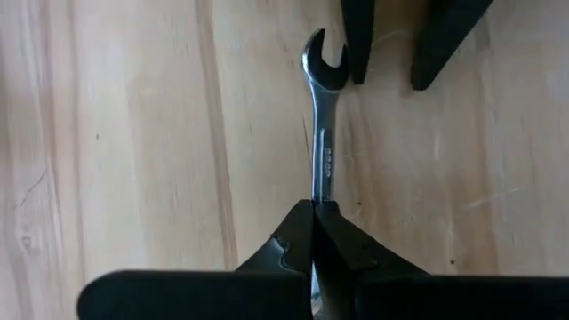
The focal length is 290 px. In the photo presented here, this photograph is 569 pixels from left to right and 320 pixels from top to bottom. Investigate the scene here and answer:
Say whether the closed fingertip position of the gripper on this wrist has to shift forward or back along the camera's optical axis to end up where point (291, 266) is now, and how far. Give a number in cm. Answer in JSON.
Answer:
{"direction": "back", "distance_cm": 5.1}

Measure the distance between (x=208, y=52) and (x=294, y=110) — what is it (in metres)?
0.04

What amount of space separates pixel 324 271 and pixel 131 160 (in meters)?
0.10

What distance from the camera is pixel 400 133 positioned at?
11.1 centimetres

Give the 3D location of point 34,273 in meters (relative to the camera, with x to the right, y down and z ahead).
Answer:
(-0.128, 0.057, 0.143)

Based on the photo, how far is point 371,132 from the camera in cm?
11.3

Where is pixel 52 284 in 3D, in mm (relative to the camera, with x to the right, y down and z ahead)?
(-117, 62, 142)

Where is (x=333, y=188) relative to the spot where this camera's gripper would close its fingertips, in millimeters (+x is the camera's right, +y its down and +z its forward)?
(9, -8, 6)

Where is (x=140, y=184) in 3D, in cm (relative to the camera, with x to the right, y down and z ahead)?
(-6.7, 1.1, 13.1)

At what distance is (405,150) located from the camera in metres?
0.11

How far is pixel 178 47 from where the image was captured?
12.4 cm

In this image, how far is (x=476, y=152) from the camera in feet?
0.35

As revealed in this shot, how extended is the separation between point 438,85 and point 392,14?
0.03 m

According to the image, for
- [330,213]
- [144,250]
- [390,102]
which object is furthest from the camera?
[144,250]

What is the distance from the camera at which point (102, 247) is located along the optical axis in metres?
0.14

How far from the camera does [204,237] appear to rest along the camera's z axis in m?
0.13

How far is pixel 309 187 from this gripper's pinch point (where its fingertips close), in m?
0.01

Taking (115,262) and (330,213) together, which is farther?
(115,262)

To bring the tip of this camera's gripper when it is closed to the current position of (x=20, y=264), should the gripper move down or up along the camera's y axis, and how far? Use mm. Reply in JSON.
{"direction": "down", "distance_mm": 34}

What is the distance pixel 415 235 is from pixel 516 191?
40 millimetres

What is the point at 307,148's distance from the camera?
4.63 inches

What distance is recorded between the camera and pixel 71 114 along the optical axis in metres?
0.14

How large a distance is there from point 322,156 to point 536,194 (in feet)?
0.26

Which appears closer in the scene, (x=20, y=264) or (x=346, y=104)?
(x=346, y=104)

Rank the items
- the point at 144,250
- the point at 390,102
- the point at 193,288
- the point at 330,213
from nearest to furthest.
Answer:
the point at 193,288 < the point at 330,213 < the point at 390,102 < the point at 144,250

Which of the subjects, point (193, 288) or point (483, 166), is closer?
point (193, 288)

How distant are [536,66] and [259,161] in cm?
10.9
